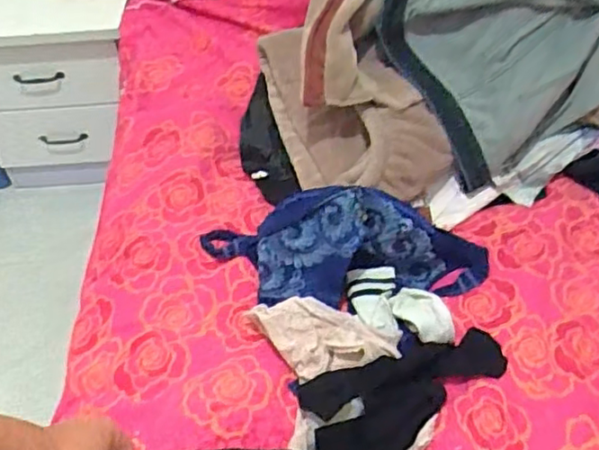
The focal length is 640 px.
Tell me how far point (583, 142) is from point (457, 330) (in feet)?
1.37

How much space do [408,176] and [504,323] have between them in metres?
0.24

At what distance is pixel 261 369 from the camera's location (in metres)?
0.79

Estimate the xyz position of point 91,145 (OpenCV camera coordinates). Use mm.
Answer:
(-544, -208, 1660)

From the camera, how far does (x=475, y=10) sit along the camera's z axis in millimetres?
920

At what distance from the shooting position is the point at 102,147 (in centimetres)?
166.9

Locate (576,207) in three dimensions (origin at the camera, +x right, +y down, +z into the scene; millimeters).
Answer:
(424, -27, 975)

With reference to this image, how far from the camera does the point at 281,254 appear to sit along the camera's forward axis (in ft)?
2.79

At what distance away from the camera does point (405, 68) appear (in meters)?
0.97

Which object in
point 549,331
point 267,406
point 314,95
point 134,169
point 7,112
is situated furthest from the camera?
point 7,112

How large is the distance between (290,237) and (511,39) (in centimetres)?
43.6

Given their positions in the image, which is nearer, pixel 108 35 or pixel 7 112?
pixel 108 35

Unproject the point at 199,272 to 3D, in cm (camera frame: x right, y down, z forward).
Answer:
(-14.3, 6.7, 90.6)

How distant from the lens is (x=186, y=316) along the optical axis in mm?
860

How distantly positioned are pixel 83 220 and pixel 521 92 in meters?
1.17

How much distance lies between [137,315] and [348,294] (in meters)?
0.29

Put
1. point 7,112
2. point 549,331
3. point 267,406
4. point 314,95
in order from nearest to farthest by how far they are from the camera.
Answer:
point 267,406, point 549,331, point 314,95, point 7,112

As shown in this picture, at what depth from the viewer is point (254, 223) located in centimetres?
92.7

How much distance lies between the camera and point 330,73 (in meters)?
0.91

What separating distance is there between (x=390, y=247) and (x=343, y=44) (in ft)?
0.96

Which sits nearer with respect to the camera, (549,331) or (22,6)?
(549,331)

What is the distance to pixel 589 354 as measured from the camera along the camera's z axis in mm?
795

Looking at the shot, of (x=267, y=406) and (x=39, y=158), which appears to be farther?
(x=39, y=158)
